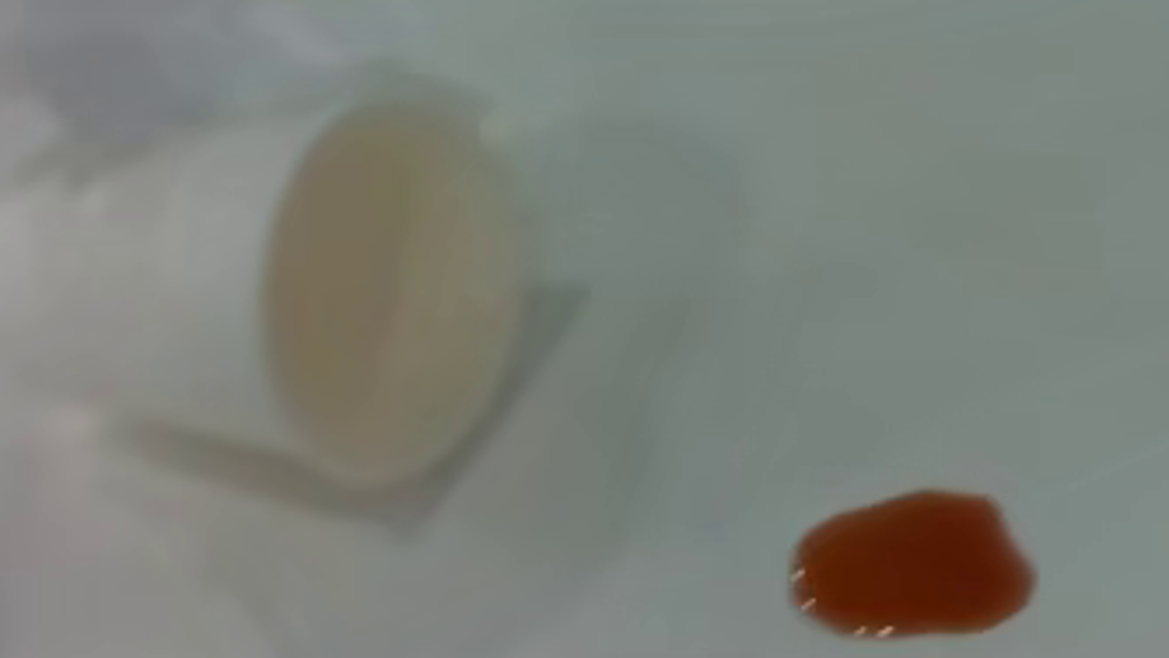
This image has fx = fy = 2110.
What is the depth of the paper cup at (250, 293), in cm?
37.7
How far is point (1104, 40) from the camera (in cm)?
47.9
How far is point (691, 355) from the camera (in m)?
0.420
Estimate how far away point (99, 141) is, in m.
0.508
